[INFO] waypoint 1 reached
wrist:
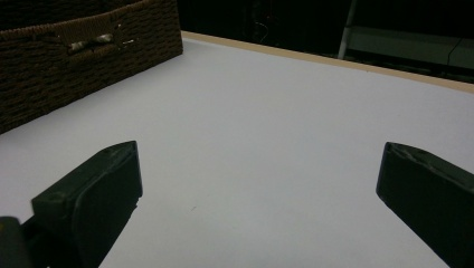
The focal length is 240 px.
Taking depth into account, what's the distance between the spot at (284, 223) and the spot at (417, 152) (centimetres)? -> ~15.3 centimeters.
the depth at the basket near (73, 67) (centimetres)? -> ~36.7 centimeters.
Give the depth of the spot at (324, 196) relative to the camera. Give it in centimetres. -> ~23.3 centimeters.
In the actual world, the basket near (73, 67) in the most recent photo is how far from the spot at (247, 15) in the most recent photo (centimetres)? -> ~161.9 centimeters.
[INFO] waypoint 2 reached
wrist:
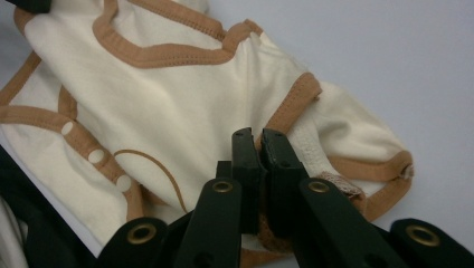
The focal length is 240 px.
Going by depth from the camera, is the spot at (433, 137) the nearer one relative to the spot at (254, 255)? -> No.
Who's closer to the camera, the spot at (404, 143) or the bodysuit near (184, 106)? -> The bodysuit near (184, 106).
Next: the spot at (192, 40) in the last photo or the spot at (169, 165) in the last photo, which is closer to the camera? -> The spot at (169, 165) in the last photo.
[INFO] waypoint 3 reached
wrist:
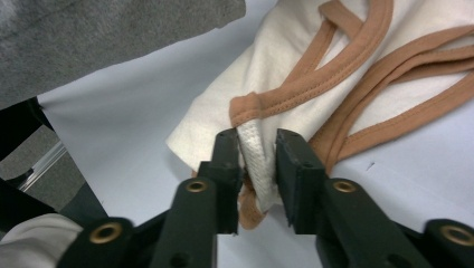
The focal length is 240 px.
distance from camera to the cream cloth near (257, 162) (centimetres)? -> ~9.7 centimeters.
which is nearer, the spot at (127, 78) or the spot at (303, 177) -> The spot at (303, 177).
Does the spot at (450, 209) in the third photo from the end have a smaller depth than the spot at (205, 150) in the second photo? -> Yes.
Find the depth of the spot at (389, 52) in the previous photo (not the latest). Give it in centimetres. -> ~16.4 centimeters.
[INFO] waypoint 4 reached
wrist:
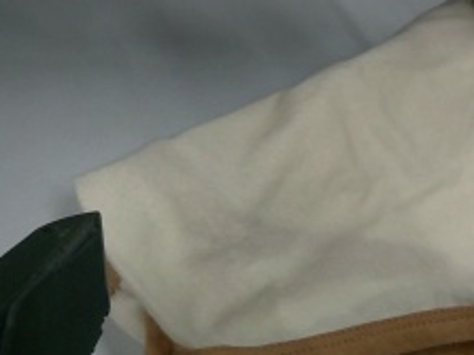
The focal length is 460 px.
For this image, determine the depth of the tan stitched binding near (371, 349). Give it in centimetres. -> ~14.4 centimeters.
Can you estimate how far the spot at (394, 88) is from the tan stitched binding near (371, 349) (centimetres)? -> ~11.0 centimeters.
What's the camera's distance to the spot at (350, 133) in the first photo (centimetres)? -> ~30.5 centimeters.
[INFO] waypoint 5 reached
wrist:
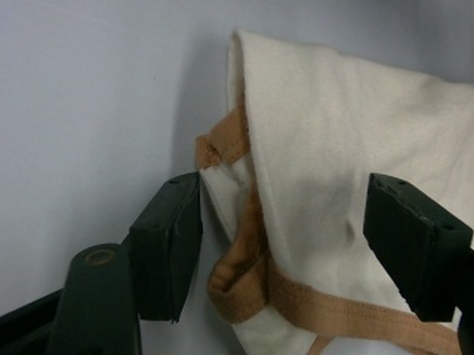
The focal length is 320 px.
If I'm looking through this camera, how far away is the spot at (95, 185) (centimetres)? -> ~9.9 centimeters.
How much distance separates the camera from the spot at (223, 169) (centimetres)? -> ~10.3 centimeters.
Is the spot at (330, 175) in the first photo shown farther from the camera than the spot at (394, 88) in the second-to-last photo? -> Yes.
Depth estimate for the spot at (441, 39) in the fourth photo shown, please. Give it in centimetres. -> ~20.2 centimeters.
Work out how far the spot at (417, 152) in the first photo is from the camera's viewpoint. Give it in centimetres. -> ~7.9 centimeters.
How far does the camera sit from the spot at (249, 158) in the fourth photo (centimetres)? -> ~18.1 centimeters.
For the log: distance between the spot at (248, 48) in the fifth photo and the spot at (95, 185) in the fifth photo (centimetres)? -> ~6.3 centimeters.
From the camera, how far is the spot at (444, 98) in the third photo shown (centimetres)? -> ~12.6 centimeters.
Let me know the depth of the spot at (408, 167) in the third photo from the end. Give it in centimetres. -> ~11.8 centimeters.
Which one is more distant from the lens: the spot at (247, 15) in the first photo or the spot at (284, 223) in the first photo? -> The spot at (247, 15) in the first photo.
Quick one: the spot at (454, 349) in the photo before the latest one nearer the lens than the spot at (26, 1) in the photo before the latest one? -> Yes.
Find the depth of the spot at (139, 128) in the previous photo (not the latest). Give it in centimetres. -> ~19.8 centimeters.
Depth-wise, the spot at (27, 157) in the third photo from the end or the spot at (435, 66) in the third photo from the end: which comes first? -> The spot at (435, 66) in the third photo from the end.
